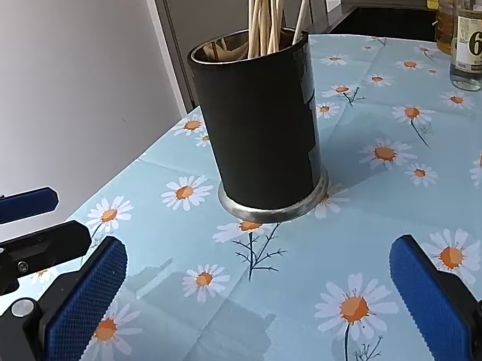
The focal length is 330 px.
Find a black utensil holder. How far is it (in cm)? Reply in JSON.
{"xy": [258, 105], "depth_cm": 25.2}
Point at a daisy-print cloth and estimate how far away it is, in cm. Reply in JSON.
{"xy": [249, 355], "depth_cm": 20.4}
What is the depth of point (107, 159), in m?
1.544
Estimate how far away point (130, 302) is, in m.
0.256
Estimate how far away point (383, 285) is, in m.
0.231
